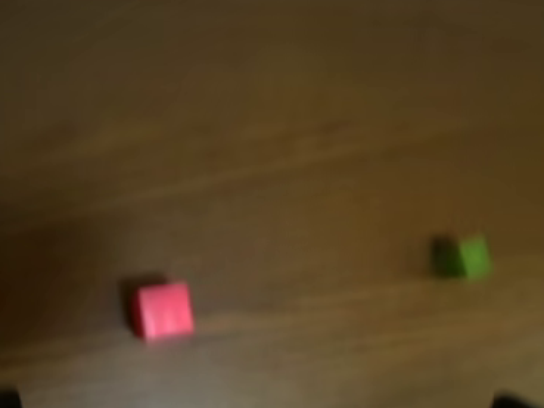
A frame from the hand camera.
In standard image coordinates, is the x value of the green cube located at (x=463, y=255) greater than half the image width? yes
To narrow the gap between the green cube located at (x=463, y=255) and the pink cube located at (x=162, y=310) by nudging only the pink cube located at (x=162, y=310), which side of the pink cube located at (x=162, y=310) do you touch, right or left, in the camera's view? left
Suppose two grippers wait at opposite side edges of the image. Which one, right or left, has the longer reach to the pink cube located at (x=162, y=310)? right
